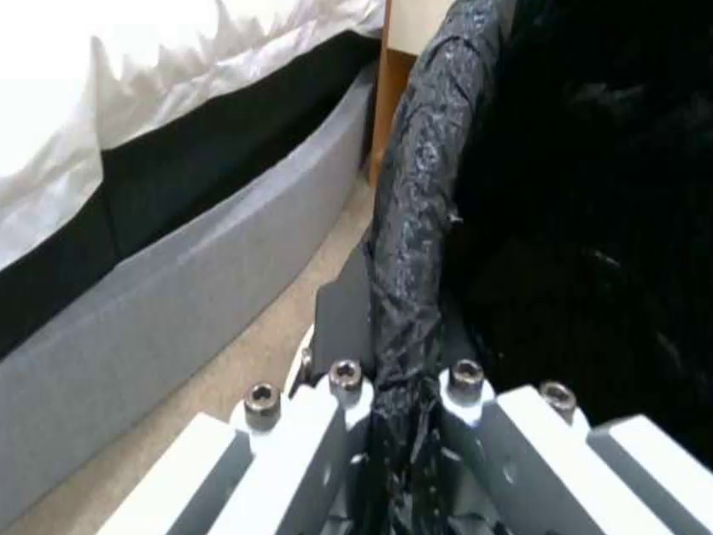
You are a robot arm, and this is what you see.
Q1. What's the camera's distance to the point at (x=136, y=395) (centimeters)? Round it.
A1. 58 cm

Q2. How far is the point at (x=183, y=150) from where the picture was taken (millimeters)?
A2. 583 mm

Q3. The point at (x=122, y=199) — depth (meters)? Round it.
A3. 0.51 m

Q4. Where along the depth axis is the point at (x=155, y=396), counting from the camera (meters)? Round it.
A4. 0.61 m

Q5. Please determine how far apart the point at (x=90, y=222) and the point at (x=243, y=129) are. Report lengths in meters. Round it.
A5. 0.28 m

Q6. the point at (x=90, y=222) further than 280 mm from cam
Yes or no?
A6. Yes

